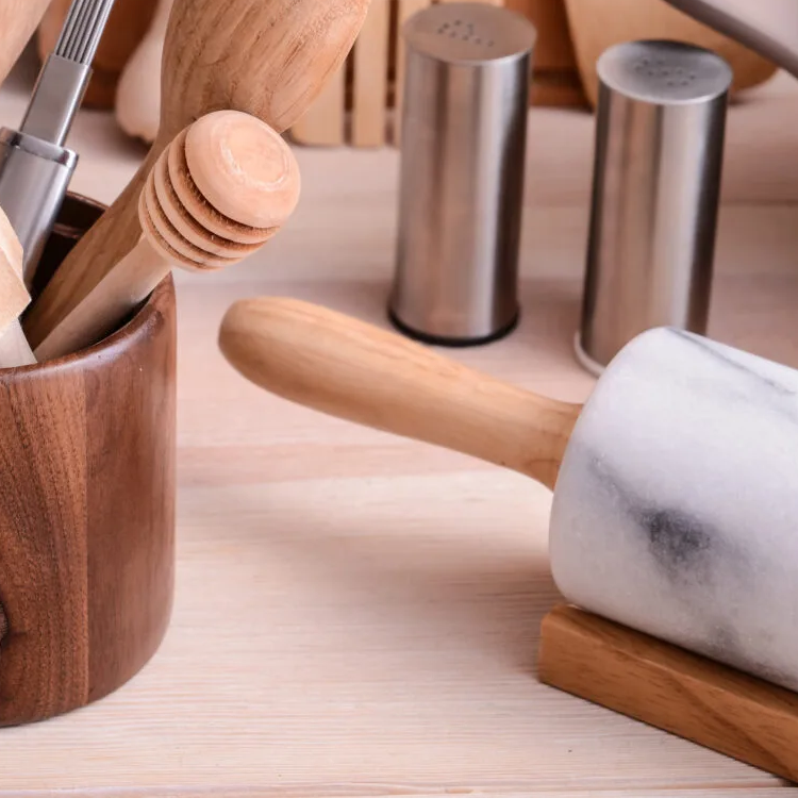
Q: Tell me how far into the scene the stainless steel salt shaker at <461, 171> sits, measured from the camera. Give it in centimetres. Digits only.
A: 92.1
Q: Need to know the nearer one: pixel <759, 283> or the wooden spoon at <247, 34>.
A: wooden spoon at <247, 34>
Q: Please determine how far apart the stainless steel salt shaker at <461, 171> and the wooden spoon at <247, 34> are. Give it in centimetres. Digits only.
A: 21.2
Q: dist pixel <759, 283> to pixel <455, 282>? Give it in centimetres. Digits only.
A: 10.8
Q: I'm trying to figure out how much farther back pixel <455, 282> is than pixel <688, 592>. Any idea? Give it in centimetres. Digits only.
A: 16.6
